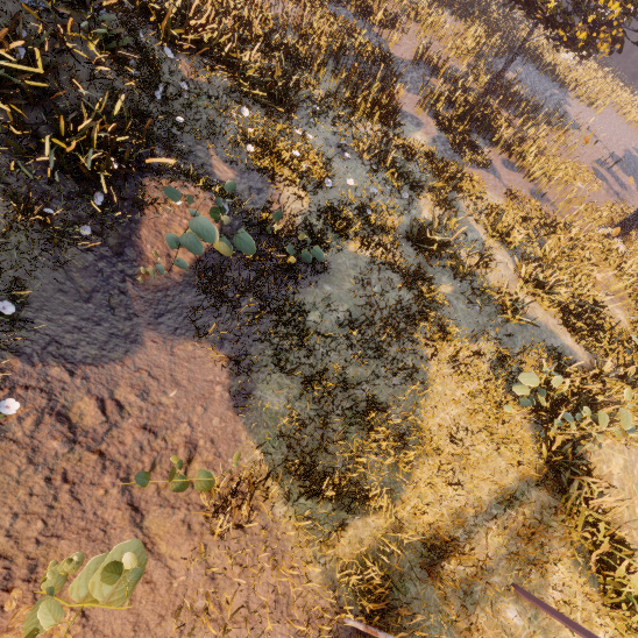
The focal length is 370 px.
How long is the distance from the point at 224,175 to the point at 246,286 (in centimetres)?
394

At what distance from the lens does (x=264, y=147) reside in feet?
38.0

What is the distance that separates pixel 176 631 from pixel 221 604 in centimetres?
65

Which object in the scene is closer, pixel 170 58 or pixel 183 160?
pixel 183 160

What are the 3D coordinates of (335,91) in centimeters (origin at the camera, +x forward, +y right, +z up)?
(1663, 77, 980)

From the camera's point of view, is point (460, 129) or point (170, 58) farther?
point (460, 129)

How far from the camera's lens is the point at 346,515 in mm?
6409

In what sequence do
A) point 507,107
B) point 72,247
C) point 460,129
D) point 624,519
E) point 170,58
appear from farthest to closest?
point 507,107 → point 460,129 → point 170,58 → point 624,519 → point 72,247

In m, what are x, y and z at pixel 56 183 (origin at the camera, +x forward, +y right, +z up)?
(7.25, -4.89, 2.51)

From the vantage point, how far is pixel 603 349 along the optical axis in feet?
43.5

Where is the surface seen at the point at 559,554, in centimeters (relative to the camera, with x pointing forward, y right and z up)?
(712, 484, -475)

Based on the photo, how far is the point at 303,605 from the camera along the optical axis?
539cm

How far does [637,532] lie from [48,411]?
13630mm

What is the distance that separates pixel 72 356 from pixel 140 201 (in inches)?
132

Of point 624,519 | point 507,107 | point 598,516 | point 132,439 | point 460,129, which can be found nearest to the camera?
point 132,439

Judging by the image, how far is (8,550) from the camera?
4.69m

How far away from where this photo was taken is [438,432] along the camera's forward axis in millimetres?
8615

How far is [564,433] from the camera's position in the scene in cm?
960

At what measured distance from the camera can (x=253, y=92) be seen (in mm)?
12849

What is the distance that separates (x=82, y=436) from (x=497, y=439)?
28.1 feet

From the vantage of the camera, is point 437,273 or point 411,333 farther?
point 437,273

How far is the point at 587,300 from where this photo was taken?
48.8 feet

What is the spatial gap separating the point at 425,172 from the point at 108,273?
1289 cm
